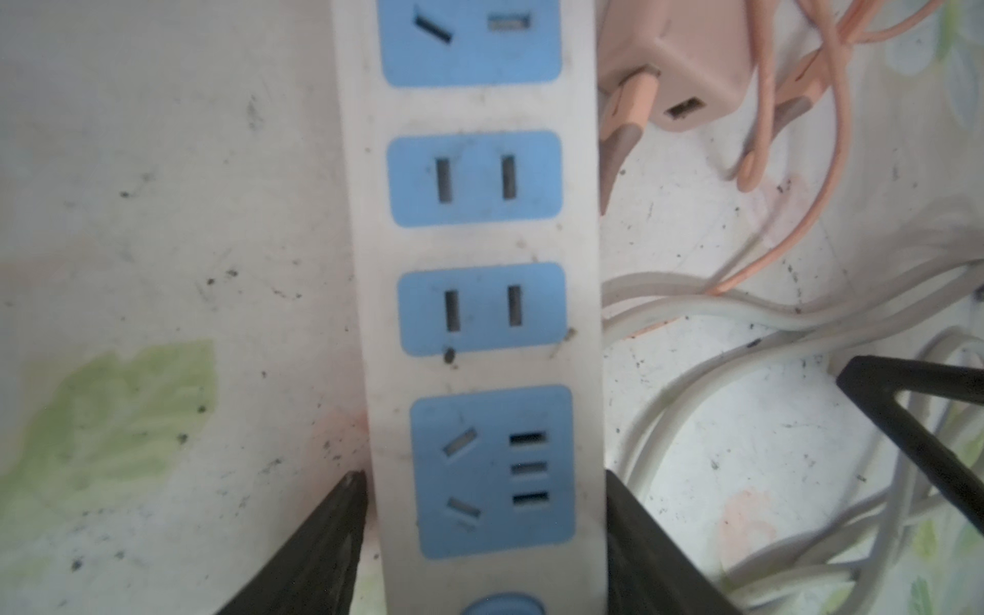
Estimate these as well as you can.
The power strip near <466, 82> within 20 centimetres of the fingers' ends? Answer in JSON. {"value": true}
